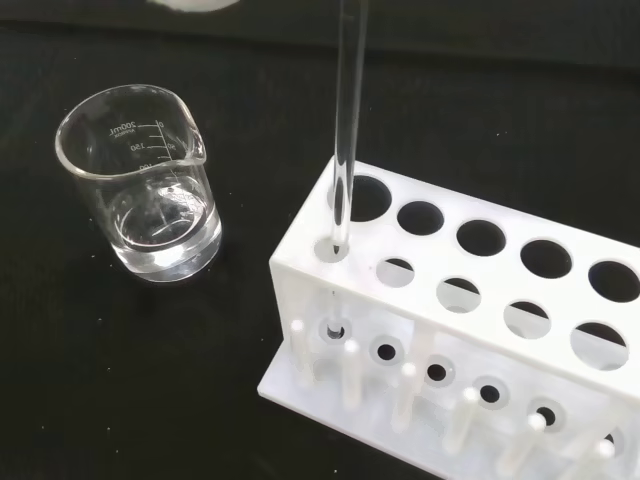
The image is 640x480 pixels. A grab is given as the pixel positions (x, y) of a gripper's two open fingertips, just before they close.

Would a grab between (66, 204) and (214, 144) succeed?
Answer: Yes

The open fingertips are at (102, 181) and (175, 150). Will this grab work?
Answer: No

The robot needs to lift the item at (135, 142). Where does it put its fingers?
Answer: [[56, 198], [218, 139]]

